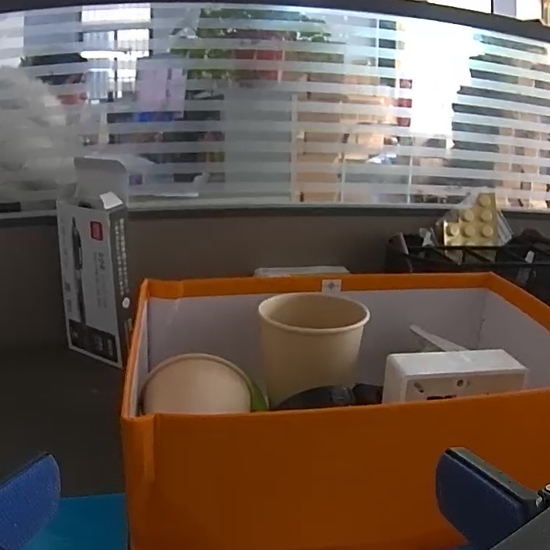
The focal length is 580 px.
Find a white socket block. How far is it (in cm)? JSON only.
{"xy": [479, 371], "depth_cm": 31.8}
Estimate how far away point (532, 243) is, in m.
0.565
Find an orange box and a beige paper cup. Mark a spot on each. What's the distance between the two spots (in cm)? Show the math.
Orange box: at (323, 487), depth ≈ 26.1 cm
Beige paper cup: at (310, 333), depth ≈ 35.6 cm
Offset in the image plane ≈ 6.9 cm
Depth offset = 35.6 - 26.1 = 9.5 cm
Distance = √(offset in the image plane² + depth offset²) = √(6.9² + 9.5²) = 11.7 cm
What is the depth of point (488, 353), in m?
0.343
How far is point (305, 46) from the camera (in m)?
0.507
